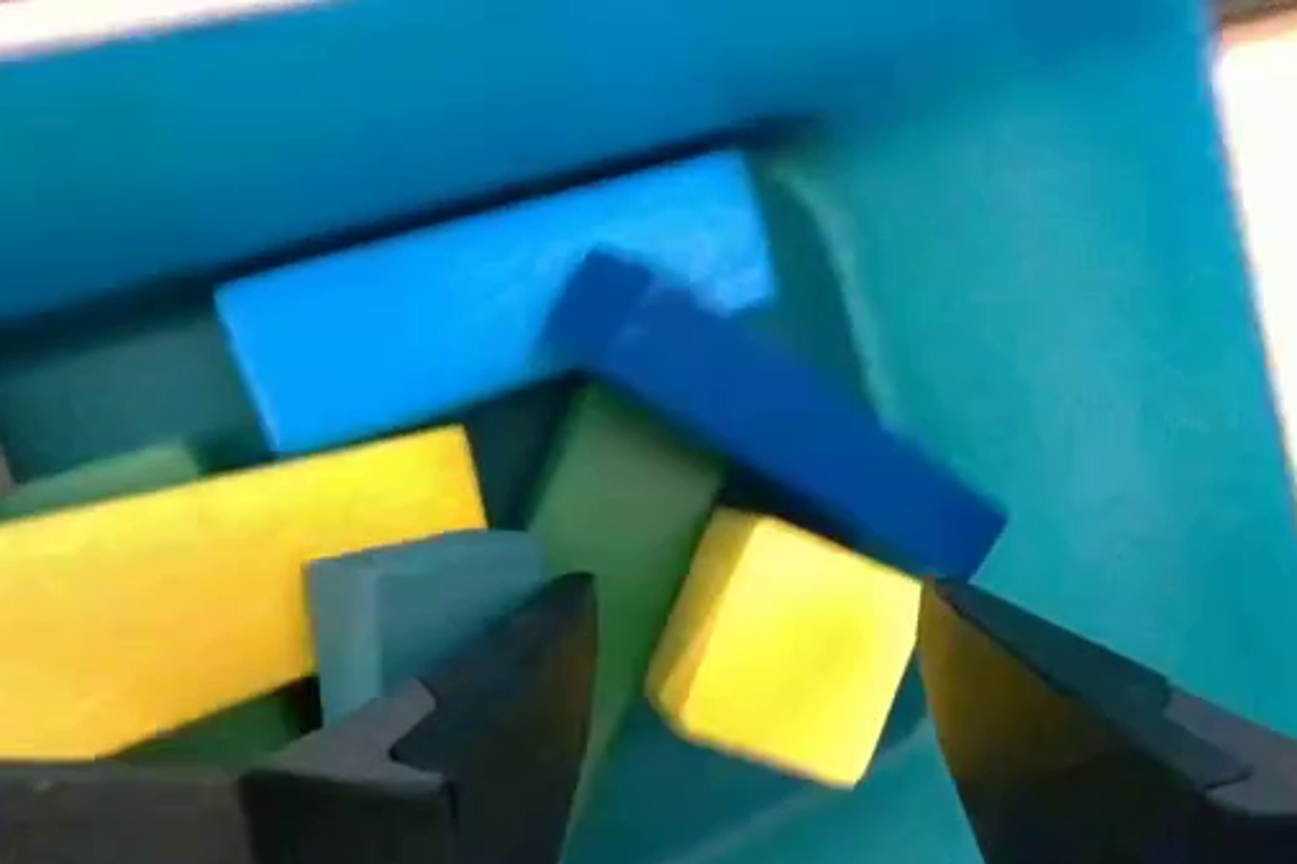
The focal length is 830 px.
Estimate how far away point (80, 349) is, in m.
0.11
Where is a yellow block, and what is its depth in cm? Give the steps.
Pixel: (783, 639)
Endpoints: (675, 606), (895, 691)
Apparent span = sqrt((895 - 675)**2 + (691 - 606)**2) = 236 px
Real span ~ 3.5 cm
Depth = focal length * real span / apparent span = 830 * 3.5 / 236 = 12.3 cm
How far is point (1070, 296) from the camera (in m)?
0.11
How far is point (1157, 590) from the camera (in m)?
0.12
